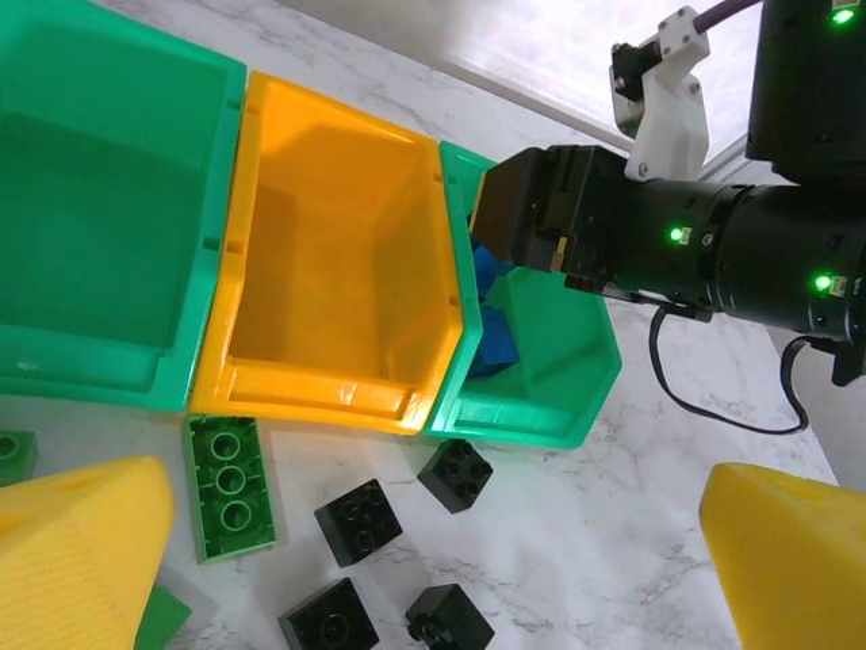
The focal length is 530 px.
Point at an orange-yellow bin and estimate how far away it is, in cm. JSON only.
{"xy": [334, 328], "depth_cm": 32.7}
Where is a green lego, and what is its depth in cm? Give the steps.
Location: (226, 477)
Opposite edges: (222, 417), (237, 553)
Span in pixels = √((237 - 222)² + (553 - 417)²) = 137 px
True span ≈ 6.2 cm
Distance = focal length × true span / span in pixels = 530 × 6.2 / 137 = 24.0 cm
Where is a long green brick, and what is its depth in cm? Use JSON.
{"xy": [167, 615], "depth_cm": 19.7}
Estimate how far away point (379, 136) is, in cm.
32.4
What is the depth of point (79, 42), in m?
0.253
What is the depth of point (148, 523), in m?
0.089
